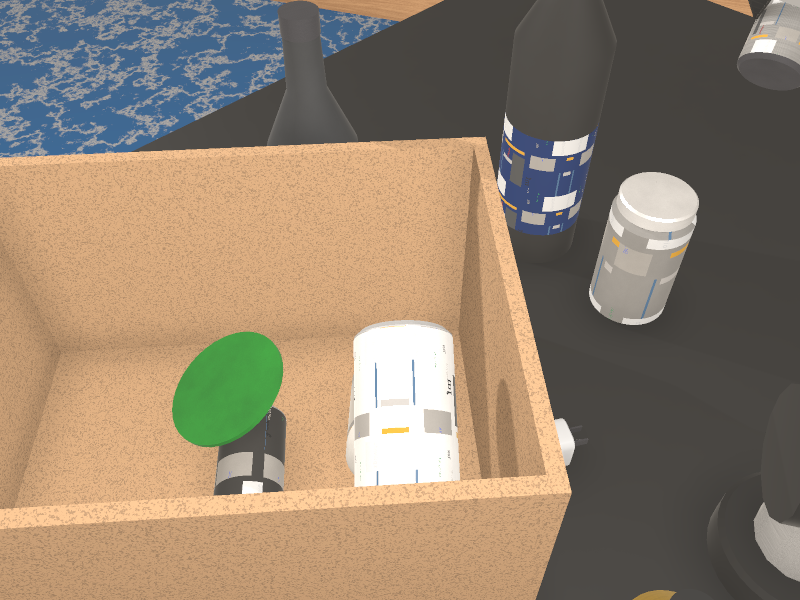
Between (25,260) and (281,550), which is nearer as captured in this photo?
(281,550)

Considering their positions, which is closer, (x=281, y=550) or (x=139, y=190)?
(x=281, y=550)

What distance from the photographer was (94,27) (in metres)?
2.92

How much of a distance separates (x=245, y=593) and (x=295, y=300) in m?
0.30

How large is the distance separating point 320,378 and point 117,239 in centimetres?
21.3

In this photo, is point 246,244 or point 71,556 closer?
point 71,556

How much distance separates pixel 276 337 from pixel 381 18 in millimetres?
2520

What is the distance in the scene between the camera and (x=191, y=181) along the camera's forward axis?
0.57 meters

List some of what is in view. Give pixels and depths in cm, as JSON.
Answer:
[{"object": "coaster", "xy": [227, 389], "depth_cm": 61.5}]

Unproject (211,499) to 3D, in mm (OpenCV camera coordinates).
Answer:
(-93, 99, 372)

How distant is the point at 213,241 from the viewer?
622 millimetres

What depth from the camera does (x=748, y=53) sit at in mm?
803

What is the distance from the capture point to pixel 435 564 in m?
0.43

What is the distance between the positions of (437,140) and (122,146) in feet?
6.82

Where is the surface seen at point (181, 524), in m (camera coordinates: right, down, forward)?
(-0.108, 0.111, 0.370)

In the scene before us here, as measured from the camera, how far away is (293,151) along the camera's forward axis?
22.19 inches

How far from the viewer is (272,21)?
294.9cm

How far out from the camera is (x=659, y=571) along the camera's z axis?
0.57 metres
